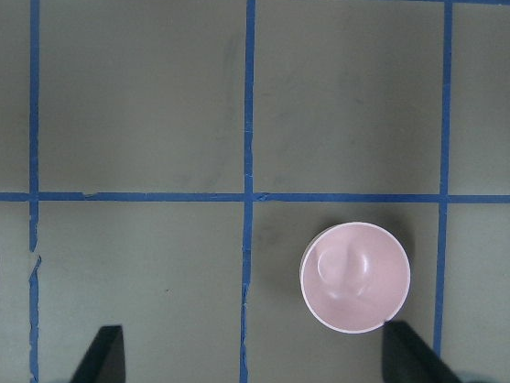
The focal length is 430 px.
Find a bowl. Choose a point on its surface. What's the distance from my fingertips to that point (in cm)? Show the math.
Where the fingertips would meet: at (250, 333), depth ≈ 16.0 cm
Bowl: at (354, 266), depth ≈ 50.1 cm
Forward = object depth − fingertip depth = 50.1 − 16.0 = 34.1 cm
Right of the fingertips ≈ 14.9 cm
Down from the fingertips ≈ 4.4 cm
Total distance = √(forward² + right² + down²) = √(34.1² + 14.9² + 4.4²) = 37.5 cm
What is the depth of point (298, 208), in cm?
49.8
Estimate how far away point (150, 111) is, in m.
0.482
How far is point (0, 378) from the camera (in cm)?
48.6
